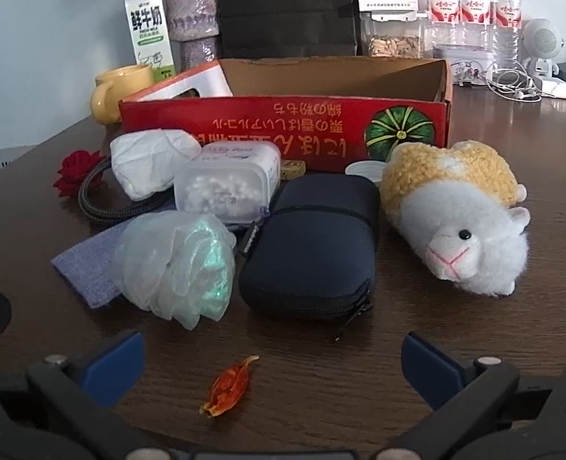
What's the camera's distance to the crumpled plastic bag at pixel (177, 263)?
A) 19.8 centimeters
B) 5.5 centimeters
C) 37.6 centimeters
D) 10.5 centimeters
A

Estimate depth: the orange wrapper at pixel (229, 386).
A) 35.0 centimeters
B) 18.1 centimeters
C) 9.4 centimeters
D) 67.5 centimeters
B

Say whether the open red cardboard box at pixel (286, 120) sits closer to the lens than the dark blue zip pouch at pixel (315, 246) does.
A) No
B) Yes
A

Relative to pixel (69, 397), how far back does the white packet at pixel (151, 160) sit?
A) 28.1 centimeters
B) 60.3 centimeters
A

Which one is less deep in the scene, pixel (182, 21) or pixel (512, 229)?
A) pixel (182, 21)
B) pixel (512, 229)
B

